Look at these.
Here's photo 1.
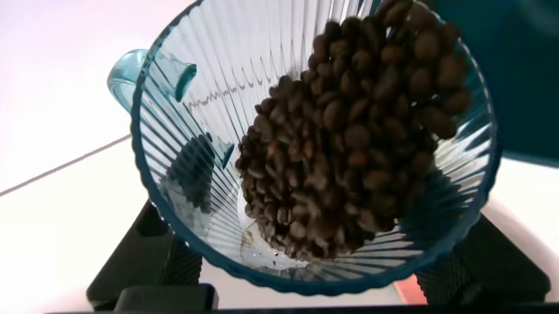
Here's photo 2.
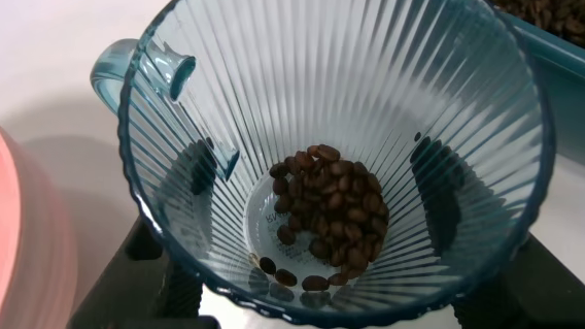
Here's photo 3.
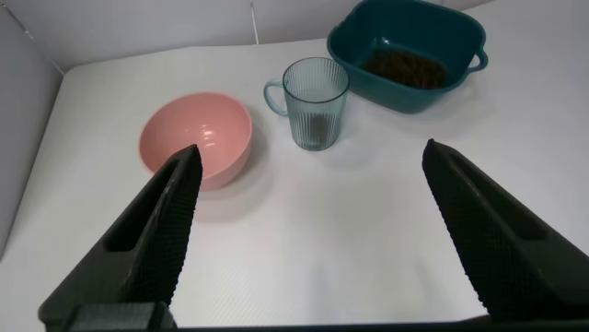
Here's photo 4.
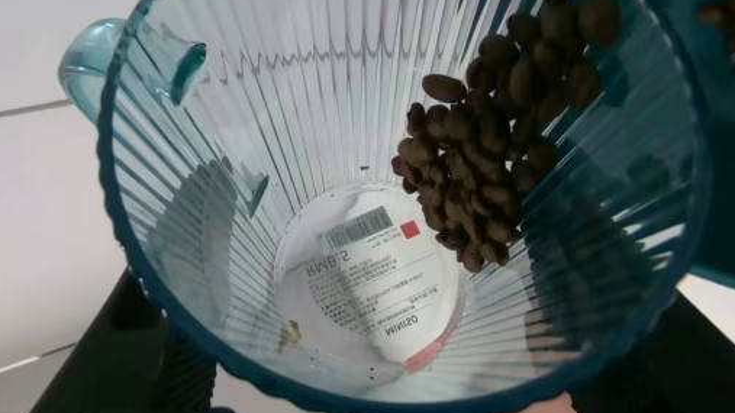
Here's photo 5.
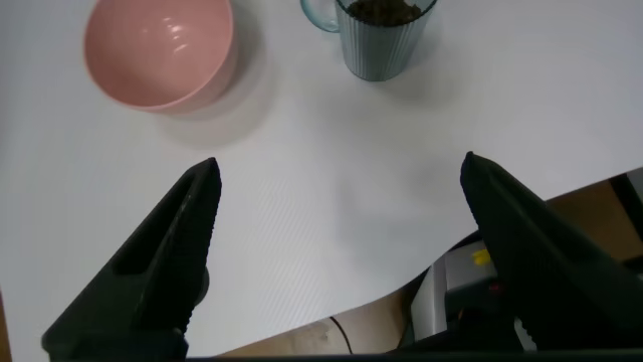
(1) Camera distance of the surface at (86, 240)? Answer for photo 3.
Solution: 38.6 centimetres.
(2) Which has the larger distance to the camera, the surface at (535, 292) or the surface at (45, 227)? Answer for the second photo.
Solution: The surface at (45, 227).
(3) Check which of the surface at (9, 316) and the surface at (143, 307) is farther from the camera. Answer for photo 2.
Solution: The surface at (9, 316).
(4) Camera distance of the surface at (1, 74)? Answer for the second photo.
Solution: 22.1 centimetres.
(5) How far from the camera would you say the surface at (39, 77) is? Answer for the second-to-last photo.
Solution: 33.0 centimetres.
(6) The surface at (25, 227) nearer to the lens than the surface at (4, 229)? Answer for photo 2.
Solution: Yes.
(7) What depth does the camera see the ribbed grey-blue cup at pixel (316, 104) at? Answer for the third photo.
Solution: 34.8 centimetres.
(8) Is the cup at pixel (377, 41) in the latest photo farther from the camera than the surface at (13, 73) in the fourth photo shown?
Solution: No.
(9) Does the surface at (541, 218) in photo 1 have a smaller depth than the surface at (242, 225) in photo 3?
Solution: Yes.
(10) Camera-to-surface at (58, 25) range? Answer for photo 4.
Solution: 31.5 centimetres.
